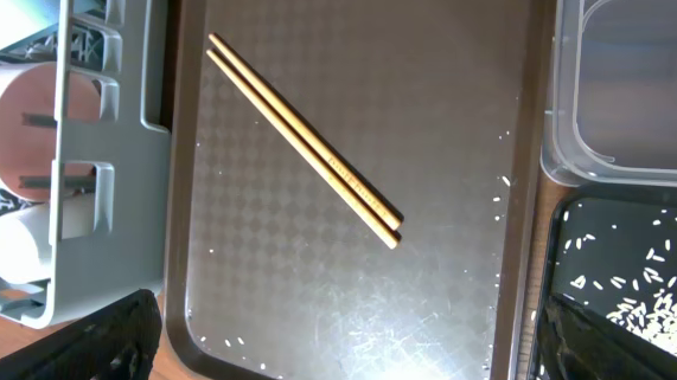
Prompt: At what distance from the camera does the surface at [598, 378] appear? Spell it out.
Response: seven centimetres

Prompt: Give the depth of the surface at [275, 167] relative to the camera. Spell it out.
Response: thirty-two centimetres

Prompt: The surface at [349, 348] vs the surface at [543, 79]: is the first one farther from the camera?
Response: yes

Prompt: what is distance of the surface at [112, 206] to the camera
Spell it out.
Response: thirty-three centimetres

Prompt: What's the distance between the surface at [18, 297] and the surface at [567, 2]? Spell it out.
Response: forty-nine centimetres

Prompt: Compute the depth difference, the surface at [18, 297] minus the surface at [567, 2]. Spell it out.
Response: twelve centimetres

